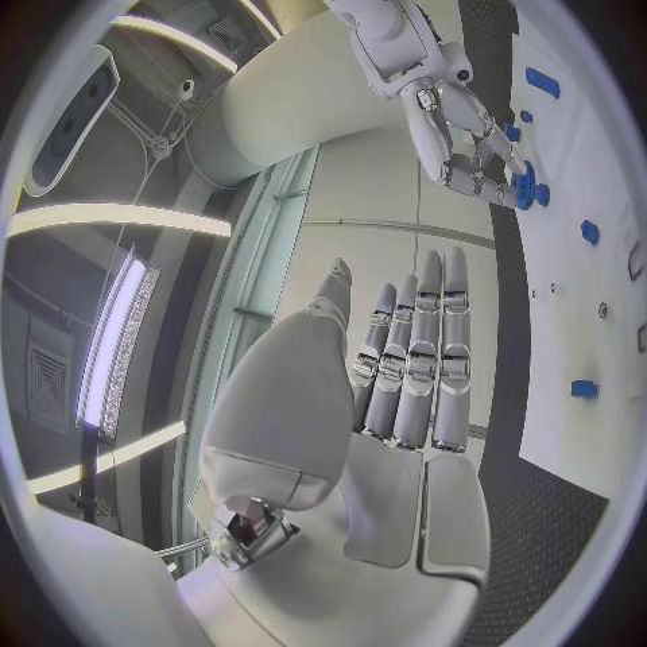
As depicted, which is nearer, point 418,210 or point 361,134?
point 418,210

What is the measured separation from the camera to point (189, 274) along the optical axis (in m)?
1.504

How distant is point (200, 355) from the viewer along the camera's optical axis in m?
1.540

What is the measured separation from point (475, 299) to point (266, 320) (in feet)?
5.578

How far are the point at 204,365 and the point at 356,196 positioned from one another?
1.882 m

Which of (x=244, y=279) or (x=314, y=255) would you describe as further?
(x=244, y=279)

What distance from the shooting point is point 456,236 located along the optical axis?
84.7cm

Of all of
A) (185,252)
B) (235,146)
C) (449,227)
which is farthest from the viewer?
(185,252)

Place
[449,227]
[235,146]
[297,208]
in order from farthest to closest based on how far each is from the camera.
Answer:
1. [297,208]
2. [235,146]
3. [449,227]

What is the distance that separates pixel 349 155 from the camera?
127.2 centimetres

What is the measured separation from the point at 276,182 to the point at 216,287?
1354 mm

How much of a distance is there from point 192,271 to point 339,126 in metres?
1.713

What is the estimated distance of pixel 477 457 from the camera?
0.617 m

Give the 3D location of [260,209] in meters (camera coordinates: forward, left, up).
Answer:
(1.942, 0.797, 1.118)

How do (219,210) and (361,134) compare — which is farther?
(219,210)

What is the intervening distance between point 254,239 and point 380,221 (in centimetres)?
152.1

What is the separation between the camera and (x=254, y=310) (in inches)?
74.07

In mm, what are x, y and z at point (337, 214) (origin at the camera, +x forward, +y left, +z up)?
(1219, -71, 637)

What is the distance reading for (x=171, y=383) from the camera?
1.411 metres

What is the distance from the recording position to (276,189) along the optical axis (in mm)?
2080

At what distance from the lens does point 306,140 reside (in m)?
1.236

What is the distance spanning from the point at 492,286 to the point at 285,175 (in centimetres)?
249.2

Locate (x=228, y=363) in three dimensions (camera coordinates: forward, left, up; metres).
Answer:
(1.886, 1.121, -0.332)
